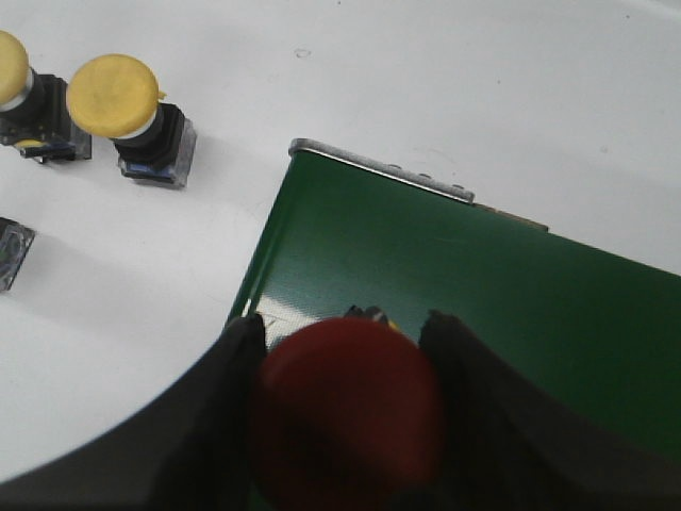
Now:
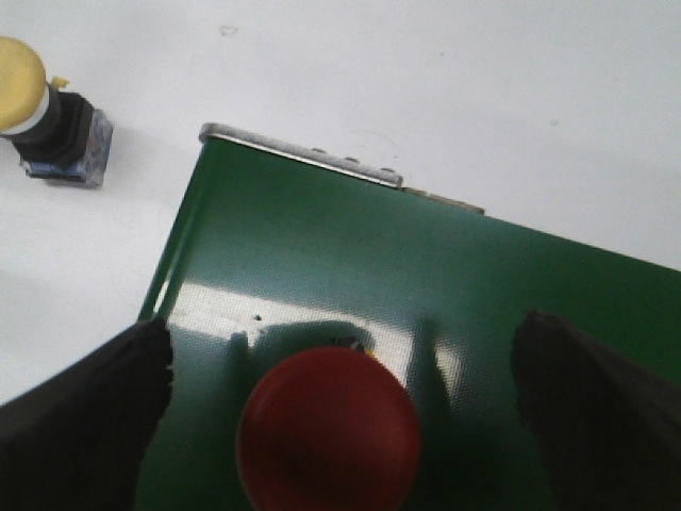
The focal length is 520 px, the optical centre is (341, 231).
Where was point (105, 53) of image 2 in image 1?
[192, 66]
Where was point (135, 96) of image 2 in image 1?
[217, 107]
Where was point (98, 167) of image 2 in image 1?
[184, 170]
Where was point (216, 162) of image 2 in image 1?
[304, 173]
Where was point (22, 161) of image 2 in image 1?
[120, 161]
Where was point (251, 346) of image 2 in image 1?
hidden
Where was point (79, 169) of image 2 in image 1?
[170, 172]
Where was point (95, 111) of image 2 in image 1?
[185, 120]
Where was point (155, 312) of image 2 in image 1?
[247, 309]
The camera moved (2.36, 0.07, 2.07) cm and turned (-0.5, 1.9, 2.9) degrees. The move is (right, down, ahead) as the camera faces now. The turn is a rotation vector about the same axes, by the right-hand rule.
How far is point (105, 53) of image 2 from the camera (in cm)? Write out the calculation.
Same point in image 1: (192, 66)
Lens distortion: small
With the camera's turn undone = (192, 66) rotated by (0.5, -1.9, -2.9) degrees = (164, 68)
Shift in x = 164 - 105 = 59 px
Pixels from centre = 164 - 341 = -177 px
Depth = (focal length * move right - pixels from centre * move ahead) / shift = (520 * 2.36 - (-177) * 2.07) / 59 = (1227.2 - (-366.39)) / 59 = 1593.59 / 59 = 27.0 cm
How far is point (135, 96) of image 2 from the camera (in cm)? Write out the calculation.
Same point in image 1: (217, 107)
Lens distortion: small
With the camera's turn undone = (217, 107) rotated by (0.5, -1.9, -2.9) degrees = (192, 108)
Shift in x = 192 - 135 = 57 px
Pixels from centre = 192 - 341 = -149 px
Depth = (focal length * move right - pixels from centre * move ahead) / shift = (520 * 2.36 - (-149) * 2.07) / 57 = (1227.2 - (-308.43)) / 57 = 1535.63 / 57 = 26.9 cm
